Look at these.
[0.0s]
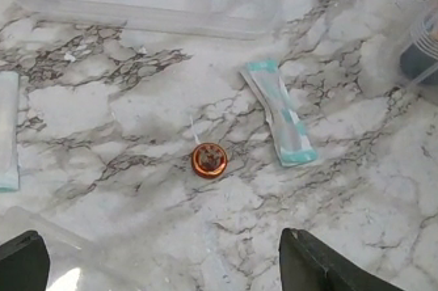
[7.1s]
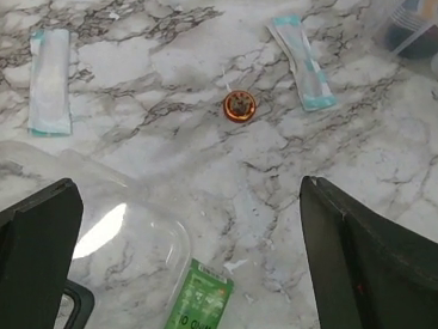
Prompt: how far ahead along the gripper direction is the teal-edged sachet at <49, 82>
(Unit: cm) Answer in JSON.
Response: {"value_cm": 18.0}

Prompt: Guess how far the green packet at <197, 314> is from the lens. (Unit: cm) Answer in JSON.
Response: {"value_cm": 31.2}

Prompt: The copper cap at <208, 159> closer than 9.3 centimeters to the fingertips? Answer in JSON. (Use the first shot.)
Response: {"value": false}

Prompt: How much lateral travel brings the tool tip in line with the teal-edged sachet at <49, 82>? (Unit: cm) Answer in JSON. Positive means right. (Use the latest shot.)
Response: {"right_cm": -11.7}

